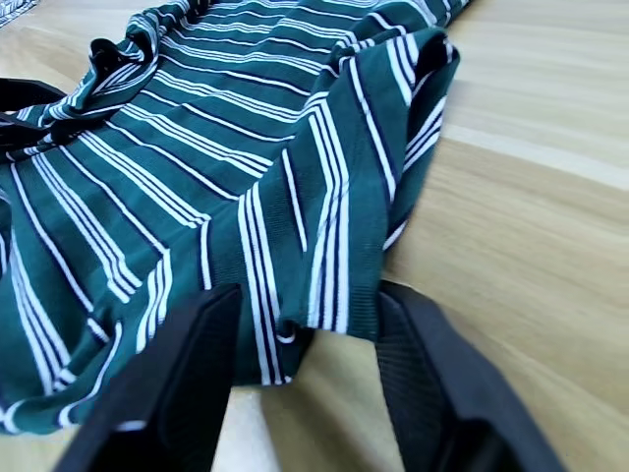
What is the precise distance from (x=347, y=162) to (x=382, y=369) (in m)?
0.076

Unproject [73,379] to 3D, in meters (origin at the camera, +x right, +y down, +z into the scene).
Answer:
(-0.102, 0.053, 0.125)

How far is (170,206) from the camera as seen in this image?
16.4 cm

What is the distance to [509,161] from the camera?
0.120 metres

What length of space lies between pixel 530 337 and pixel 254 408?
95 millimetres

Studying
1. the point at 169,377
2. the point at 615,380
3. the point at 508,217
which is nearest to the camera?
the point at 169,377

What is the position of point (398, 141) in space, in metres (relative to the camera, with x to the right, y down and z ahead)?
(0.032, -0.044, 0.116)

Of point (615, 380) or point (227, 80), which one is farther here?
point (227, 80)

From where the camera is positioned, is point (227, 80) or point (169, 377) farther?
point (227, 80)

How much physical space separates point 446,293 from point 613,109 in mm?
103

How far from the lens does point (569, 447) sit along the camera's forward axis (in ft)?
0.260

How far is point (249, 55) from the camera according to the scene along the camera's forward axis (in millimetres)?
221

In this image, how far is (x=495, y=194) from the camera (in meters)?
0.116

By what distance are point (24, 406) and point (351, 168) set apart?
157 millimetres

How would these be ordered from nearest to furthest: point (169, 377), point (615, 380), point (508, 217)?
point (169, 377)
point (615, 380)
point (508, 217)

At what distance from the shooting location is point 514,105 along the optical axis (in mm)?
132

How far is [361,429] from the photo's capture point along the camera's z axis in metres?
0.096

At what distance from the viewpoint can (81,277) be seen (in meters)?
0.155

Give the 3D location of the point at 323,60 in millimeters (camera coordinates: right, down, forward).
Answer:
(5, -118, 183)

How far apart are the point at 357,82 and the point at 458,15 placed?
0.345ft

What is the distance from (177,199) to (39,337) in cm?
9.1

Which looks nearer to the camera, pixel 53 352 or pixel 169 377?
pixel 169 377

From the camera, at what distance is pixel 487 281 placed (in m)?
0.103
